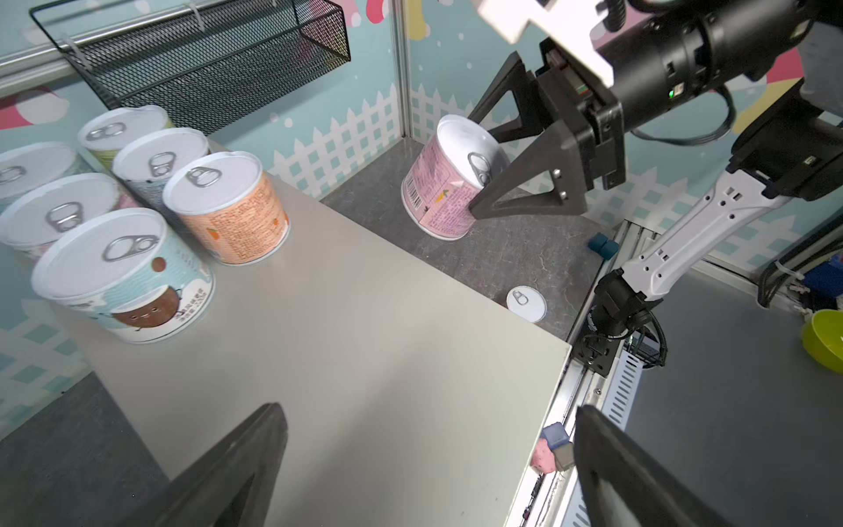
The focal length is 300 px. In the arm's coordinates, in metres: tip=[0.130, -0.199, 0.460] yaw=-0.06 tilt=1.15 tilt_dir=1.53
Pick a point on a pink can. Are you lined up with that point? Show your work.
Pink can: pixel (463, 158)
Going straight down, the gripper lands at: (429, 464)
Error right in the picture ≈ 0.029 m
Error up in the picture ≈ 0.171 m
Picture right, in the arm's axes = (cos(yaw), sin(yaw)) = (cos(-0.06), sin(-0.06)) = (0.998, -0.060)
Picture up, in the arm's axes = (-sin(yaw), cos(yaw)) = (0.060, 0.998)
Move = error right · picture right + error up · picture up = 0.029 · (0.998, -0.060) + 0.171 · (0.060, 0.998) = (0.039, 0.169) m
New position = tip + move = (0.130, -0.199) + (0.039, 0.169) = (0.169, -0.030) m
Distance to move = √(0.039² + 0.169²) = 0.173 m
Lined up (within 0.02 m)? 0.173 ≥ 0.02, so no
